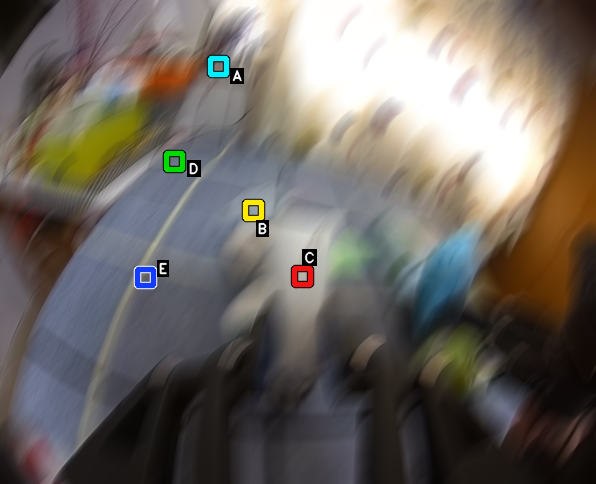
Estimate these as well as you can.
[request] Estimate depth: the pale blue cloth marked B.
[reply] 29.8 cm.
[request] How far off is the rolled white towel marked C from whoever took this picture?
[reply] 12.5 cm.
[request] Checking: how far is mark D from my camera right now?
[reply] 40.3 cm.
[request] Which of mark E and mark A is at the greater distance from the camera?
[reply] Mark A.
